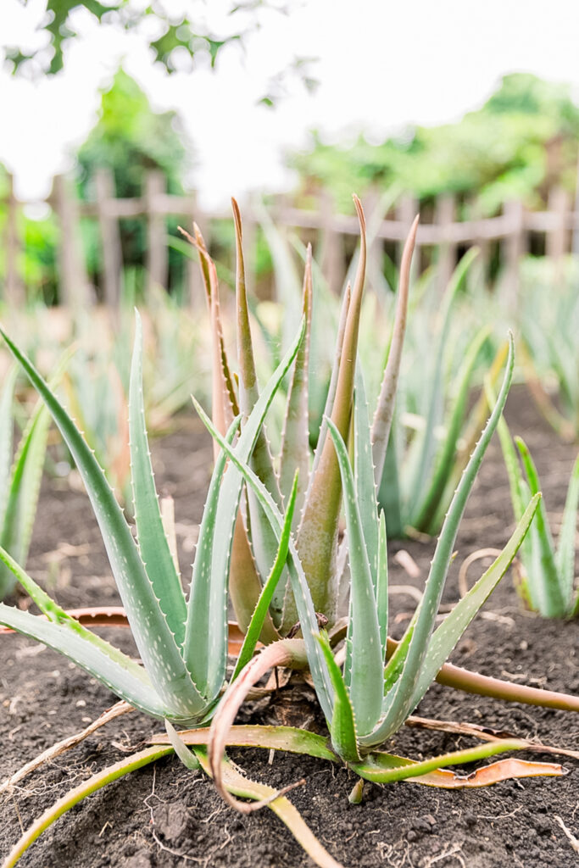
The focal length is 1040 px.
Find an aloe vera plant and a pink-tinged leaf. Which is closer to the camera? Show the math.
Aloe vera plant: at (431, 423), depth ≈ 179.7 cm
Pink-tinged leaf: at (329, 467), depth ≈ 112.1 cm
Comparison: 112.1 < 179.7
Closer to the camera: pink-tinged leaf
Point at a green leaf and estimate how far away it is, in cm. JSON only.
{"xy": [438, 575], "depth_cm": 102.8}
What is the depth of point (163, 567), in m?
1.106
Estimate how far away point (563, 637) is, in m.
1.415
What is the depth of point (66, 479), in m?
2.347
